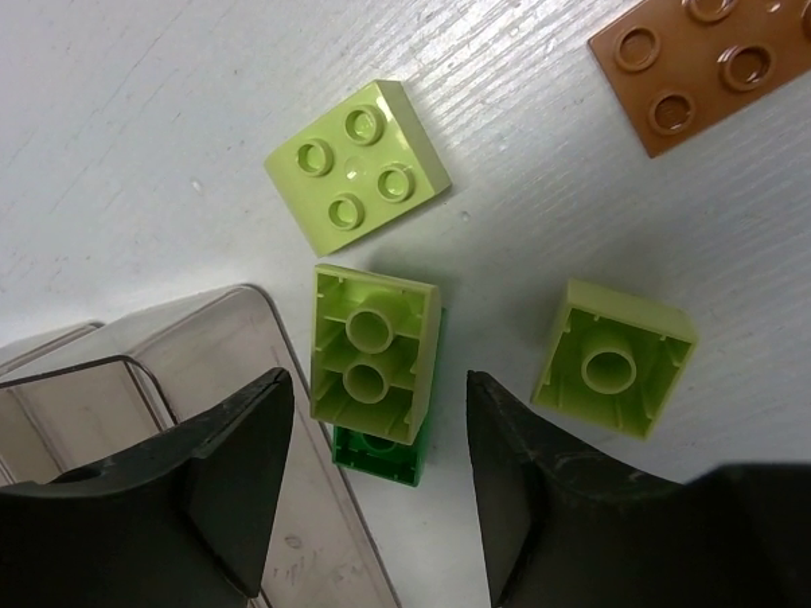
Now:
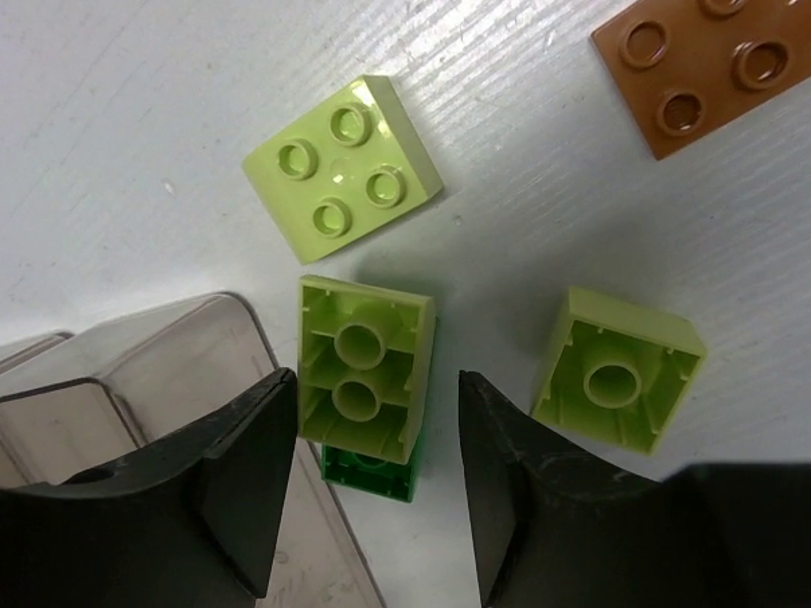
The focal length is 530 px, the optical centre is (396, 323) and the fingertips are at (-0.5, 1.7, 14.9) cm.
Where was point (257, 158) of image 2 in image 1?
[278, 156]
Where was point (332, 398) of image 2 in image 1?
[343, 381]
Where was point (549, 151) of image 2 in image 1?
[550, 151]
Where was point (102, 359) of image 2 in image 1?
[130, 344]
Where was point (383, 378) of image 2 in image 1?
[391, 362]
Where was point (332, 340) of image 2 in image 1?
[344, 326]
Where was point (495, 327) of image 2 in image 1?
[500, 318]
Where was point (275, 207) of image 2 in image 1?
[293, 203]
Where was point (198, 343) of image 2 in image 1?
[219, 330]
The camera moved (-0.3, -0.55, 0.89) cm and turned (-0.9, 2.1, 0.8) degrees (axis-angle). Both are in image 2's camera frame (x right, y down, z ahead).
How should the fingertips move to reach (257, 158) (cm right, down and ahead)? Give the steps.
Same point in image 1: (278, 156)
Lens distortion: small
Corrected for the turn = (278, 156) rotated by (0.9, -2.1, -0.8) degrees = (254, 147)
Shift in y = 147 − 158 = -11 px
Pixels from centre = 147 − 323 = -176 px
Depth = (focal length × move down − pixels from centre × move ahead) ÷ shift = (530 × (-0.55) − (-176) × 0.89) ÷ (-11) = (-291.5 − (-156.64)) ÷ (-11) = -134.86 ÷ (-11) = 12.3 cm
Right of the camera = (x − centre x) × depth ÷ focal length = (257 − 396) × 12.3 ÷ 530 = -3.2 cm
Down from the camera = (y − centre y) × depth ÷ focal length = (158 − 323) × 12.3 ÷ 530 = -3.8 cm
Offset = (right, down, depth) − fingertips = (-3.2, -3.8, 12.3) − (-0.5, 1.7, 14.9) = (-2.7, -5.5, -2.6) cm
Between the fingers? no
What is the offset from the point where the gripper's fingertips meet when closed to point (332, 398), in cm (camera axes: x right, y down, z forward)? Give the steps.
Same point in image 1: (343, 381)
Lens distortion: small
Corrected for the turn = (343, 381) rotated by (0.9, -2.1, -0.8) degrees = (324, 374)
Shift in y = 374 − 398 = -24 px
Pixels from centre = 374 − 323 = 51 px
Depth = (focal length × move down − pixels from centre × move ahead) ÷ shift = (530 × (-0.55) − 51 × 0.89) ÷ (-24) = (-291.5 − 45.39) ÷ (-24) = -336.89 ÷ (-24) = 14.0 cm
Right of the camera = (x − centre x) × depth ÷ focal length = (332 − 396) × 14.0 ÷ 530 = -1.7 cm
Down from the camera = (y − centre y) × depth ÷ focal length = (398 − 323) × 14.0 ÷ 530 = 2.0 cm
Offset = (right, down, depth) − fingertips = (-1.7, 2.0, 14.0) − (-0.5, 1.7, 14.9) = (-1.2, 0.3, -0.9) cm
Between the fingers? yes
